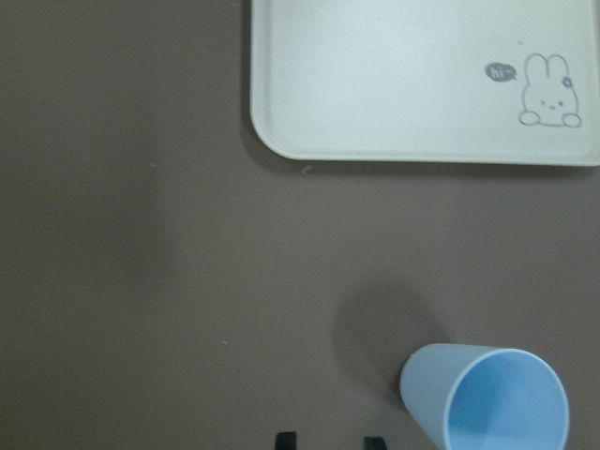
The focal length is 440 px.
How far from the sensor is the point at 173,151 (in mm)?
296

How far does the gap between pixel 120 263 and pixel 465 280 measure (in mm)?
247

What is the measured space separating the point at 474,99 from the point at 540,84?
64mm

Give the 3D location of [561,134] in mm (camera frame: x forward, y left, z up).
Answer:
(359, -215, 77)

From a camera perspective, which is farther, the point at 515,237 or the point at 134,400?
the point at 515,237

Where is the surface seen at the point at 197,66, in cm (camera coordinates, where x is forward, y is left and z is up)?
(30.5, 7.2, 11.3)

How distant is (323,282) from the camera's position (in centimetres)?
30.8

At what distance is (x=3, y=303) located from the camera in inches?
10.49

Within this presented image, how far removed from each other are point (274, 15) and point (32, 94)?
0.568 ft

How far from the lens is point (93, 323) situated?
10.85 inches

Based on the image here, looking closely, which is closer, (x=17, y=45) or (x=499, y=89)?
(x=17, y=45)

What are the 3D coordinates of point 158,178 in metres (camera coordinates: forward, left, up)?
(0.292, 0.095, 0.033)

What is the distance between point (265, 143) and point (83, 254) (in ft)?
0.46

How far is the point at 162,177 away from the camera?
11.53 inches

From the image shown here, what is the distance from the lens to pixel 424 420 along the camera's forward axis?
26.1cm

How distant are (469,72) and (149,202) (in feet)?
0.87

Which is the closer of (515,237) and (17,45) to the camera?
(17,45)

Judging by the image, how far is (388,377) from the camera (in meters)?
0.31

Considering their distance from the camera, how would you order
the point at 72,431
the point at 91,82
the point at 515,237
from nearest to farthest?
the point at 72,431, the point at 91,82, the point at 515,237

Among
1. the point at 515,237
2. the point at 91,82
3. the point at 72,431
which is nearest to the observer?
the point at 72,431

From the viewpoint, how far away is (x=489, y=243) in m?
0.34

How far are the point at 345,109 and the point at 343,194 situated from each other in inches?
2.51

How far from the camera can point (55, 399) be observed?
267 mm
